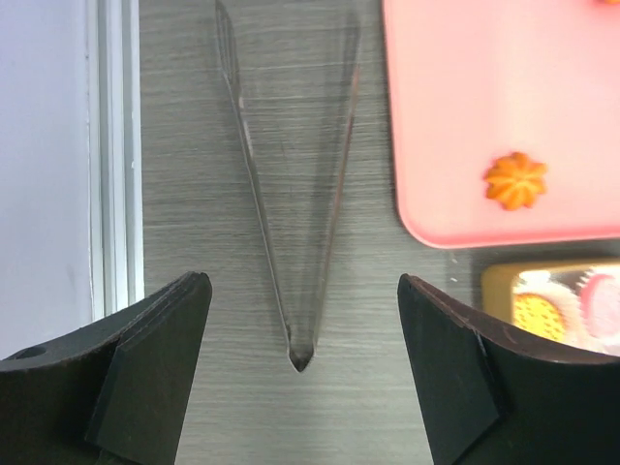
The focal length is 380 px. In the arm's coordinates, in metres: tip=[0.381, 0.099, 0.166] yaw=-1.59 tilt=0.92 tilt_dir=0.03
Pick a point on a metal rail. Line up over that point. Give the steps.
Metal rail: at (116, 144)
Spot straight below the gripper: (317, 265)
Error right in the picture ~ -0.161 m
Error up in the picture ~ 0.098 m
Picture right, in the arm's axes = (cos(yaw), sin(yaw)) = (cos(-1.59), sin(-1.59)) = (-0.019, -1.000)
Picture up, in the arm's axes = (-sin(yaw), cos(yaw)) = (1.000, -0.019)
Move = error right * picture right + error up * picture up = -0.161 * (-0.019, -1.000) + 0.098 * (1.000, -0.019) = (0.101, 0.159) m
Target = tip + move = (0.381, 0.099) + (0.101, 0.159) = (0.482, 0.258) m
Length of the move = sqrt(0.101**2 + 0.159**2) = 0.188 m
Lined up already (within 0.02 m)? 0.188 >= 0.02, so no
